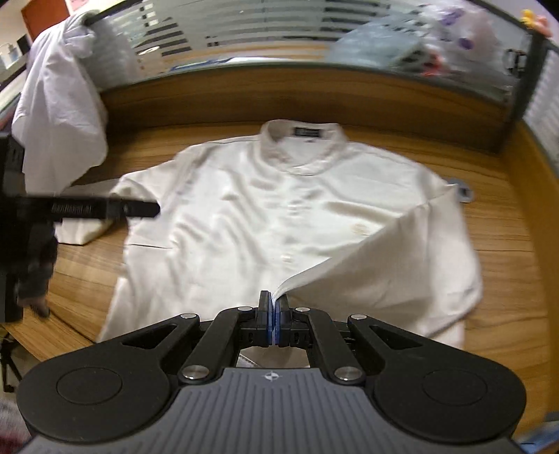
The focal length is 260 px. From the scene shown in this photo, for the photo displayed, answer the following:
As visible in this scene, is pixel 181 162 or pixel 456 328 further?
pixel 181 162

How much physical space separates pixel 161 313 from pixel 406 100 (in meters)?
0.577

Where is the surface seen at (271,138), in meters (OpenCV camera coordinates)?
(0.000, -0.188, 0.482)

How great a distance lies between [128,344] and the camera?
0.219 feet

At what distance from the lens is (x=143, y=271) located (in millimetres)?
384

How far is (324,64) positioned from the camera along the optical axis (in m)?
0.404

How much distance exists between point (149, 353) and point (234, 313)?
0.040 metres

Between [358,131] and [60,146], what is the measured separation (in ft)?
2.153

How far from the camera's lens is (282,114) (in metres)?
0.508

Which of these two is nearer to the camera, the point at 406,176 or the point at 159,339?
the point at 159,339

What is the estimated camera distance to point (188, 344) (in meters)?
0.075

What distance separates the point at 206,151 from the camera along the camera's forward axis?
1.629 ft

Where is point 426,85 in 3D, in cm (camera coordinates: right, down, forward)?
(29.8, -29.0, 37.6)

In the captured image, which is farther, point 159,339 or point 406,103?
point 406,103

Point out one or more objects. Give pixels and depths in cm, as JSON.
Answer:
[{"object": "shirt", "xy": [245, 210], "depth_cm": 42.7}]

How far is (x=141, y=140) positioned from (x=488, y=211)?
0.806 metres

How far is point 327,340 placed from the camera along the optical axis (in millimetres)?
73

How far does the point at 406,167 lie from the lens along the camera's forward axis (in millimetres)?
434
